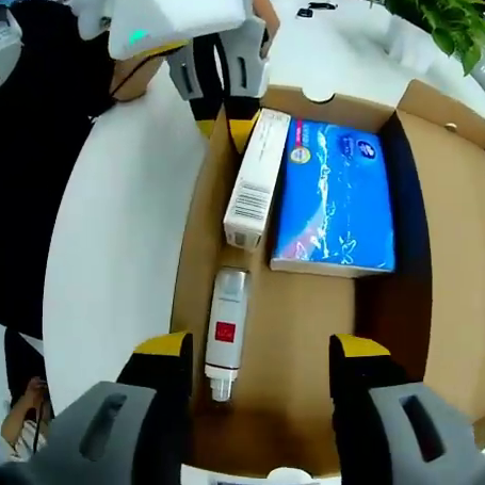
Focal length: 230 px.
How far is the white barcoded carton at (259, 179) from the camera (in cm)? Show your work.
Real size: about 2.8 cm
Opposite edges: (239, 173), (275, 184)
Size in the image = sqrt((275 - 239)^2 + (184 - 173)^2) = 38 px
Depth = focal length * real size / size in the image = 230 * 2.8 / 38 = 16.9 cm
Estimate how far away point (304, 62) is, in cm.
31.5
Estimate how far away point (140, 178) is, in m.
0.25
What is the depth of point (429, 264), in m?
0.11
